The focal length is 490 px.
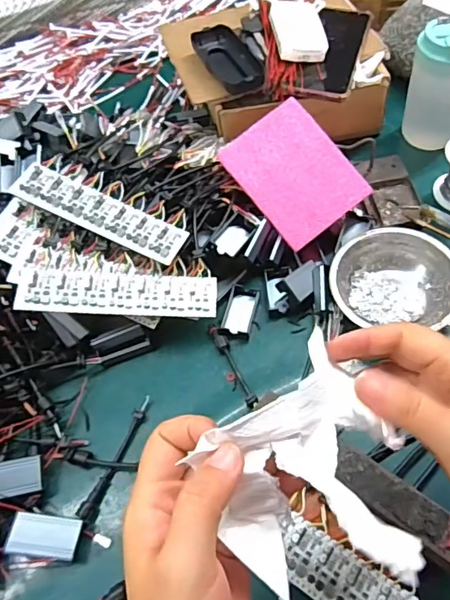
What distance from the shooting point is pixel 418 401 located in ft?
0.753

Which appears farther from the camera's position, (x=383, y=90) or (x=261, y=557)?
(x=383, y=90)

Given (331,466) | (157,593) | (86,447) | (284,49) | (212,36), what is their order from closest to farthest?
1. (157,593)
2. (331,466)
3. (86,447)
4. (284,49)
5. (212,36)

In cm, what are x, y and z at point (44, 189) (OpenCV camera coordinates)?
(-17.5, -11.0, 50.2)

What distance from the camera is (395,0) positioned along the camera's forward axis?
0.689 meters

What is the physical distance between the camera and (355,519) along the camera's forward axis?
0.233m

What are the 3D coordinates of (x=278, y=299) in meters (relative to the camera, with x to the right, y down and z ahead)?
(0.058, -0.001, 0.511)

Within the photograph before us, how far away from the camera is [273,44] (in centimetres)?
56.1

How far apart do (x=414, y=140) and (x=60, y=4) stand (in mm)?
603

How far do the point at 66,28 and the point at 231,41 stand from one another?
0.334 metres

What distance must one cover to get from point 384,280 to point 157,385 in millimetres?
257

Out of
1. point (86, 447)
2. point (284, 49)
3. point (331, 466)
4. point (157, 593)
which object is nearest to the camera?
point (157, 593)

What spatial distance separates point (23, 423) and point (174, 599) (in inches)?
12.11

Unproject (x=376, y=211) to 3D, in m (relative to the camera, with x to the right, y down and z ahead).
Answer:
(0.176, -0.102, 0.546)

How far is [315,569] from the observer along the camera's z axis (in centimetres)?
36.8

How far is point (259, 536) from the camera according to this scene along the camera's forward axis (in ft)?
0.823

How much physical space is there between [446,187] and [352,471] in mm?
354

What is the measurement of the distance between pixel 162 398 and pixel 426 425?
298 millimetres

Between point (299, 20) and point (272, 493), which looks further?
point (299, 20)

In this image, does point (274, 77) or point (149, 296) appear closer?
point (149, 296)

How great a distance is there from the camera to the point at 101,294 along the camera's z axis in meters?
0.470

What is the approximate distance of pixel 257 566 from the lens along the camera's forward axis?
0.804ft

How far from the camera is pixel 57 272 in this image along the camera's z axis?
1.550 ft
